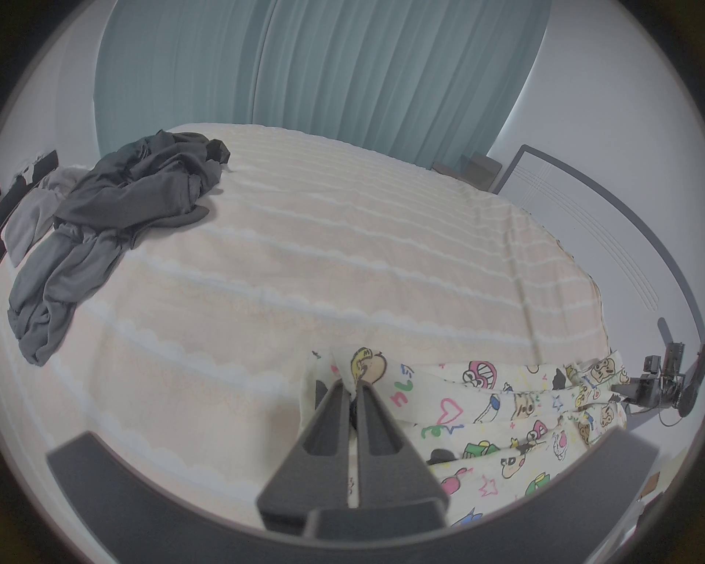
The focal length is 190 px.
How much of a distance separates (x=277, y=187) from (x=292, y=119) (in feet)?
3.61

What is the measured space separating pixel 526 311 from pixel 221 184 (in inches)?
23.92

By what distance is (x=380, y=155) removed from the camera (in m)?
0.86

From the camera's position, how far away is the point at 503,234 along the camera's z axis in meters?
0.49

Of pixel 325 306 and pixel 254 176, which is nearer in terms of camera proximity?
pixel 325 306

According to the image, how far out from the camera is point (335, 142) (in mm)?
797

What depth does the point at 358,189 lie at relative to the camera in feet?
1.35

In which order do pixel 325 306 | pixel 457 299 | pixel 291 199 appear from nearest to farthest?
pixel 325 306
pixel 457 299
pixel 291 199

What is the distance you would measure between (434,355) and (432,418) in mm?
69

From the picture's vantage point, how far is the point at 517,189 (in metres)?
0.84

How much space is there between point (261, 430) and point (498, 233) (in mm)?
693

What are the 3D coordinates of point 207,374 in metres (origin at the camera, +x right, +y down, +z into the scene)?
(-0.105, 0.067, 0.110)

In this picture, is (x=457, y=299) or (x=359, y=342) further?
(x=457, y=299)

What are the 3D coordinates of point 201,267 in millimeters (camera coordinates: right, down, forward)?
(-156, -15, 166)

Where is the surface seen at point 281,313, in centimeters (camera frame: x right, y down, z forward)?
(-6.3, 2.7, 16.2)

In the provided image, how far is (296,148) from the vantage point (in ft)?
1.84

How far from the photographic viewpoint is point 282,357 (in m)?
0.14

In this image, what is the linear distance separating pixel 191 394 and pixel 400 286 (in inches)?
8.91

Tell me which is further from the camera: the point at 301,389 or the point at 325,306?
the point at 325,306

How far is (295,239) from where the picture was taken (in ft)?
0.76

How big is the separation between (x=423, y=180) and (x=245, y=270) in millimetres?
775

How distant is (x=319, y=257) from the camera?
0.728ft

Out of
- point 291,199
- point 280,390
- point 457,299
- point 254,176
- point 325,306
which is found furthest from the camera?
point 254,176
